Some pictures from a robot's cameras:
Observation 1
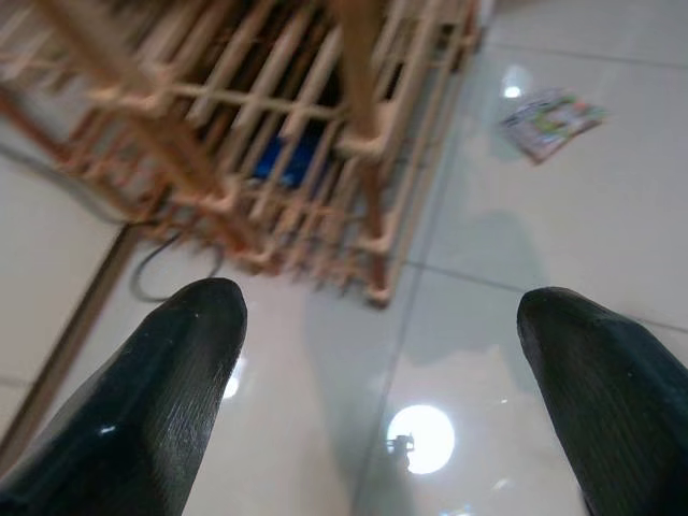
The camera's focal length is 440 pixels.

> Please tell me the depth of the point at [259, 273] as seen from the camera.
31 in
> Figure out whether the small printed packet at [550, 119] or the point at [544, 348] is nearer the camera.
the point at [544, 348]
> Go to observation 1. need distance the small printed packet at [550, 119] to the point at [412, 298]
18 in
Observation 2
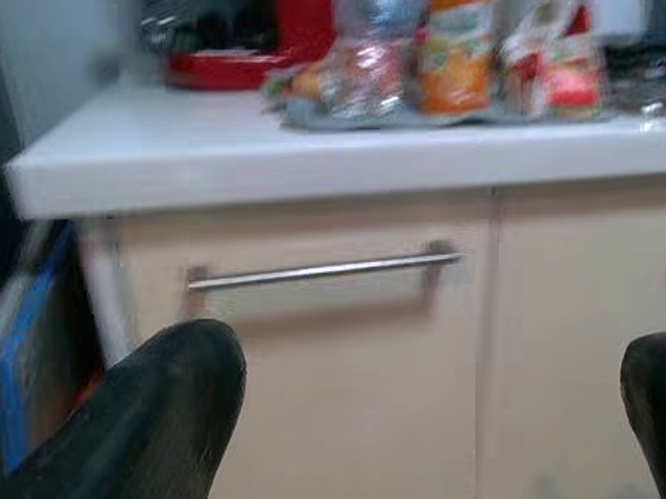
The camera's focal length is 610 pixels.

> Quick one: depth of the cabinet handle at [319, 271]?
17 in
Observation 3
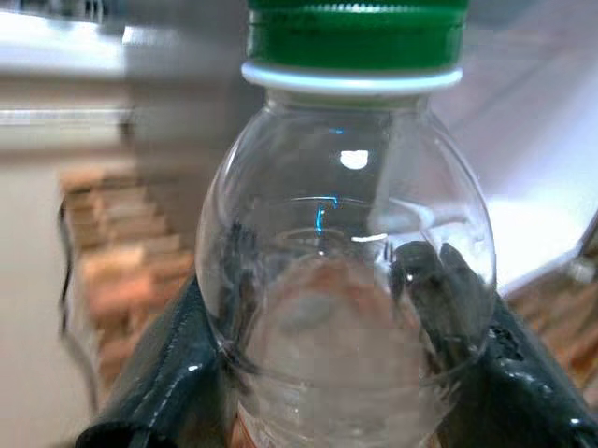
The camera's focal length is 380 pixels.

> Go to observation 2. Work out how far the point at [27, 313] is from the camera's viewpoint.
15 in
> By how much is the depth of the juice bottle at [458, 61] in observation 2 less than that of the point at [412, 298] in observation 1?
12 in
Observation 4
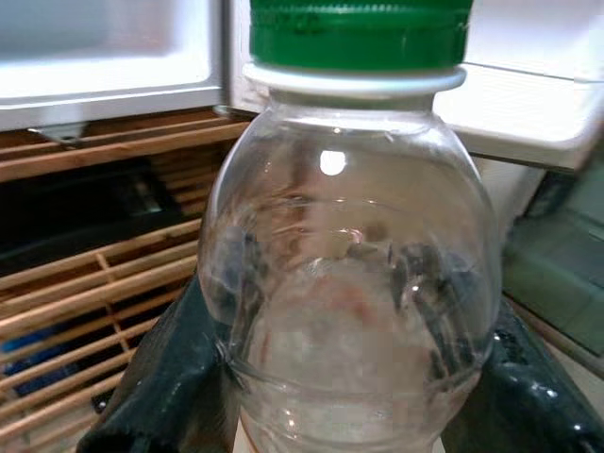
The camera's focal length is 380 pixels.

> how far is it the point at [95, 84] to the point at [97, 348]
14 in
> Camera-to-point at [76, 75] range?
17 in
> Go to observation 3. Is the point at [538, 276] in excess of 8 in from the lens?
yes
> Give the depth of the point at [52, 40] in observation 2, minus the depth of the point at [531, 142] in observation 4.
22 in
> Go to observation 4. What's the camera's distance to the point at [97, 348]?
21 in
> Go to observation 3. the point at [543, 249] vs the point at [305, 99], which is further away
the point at [543, 249]
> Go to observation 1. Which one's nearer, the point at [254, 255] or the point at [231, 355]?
the point at [231, 355]
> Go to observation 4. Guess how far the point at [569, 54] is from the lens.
13 in
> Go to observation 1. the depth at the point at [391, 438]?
27 in
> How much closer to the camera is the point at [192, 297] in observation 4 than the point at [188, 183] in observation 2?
13 in
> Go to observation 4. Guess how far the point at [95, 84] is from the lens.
16 in
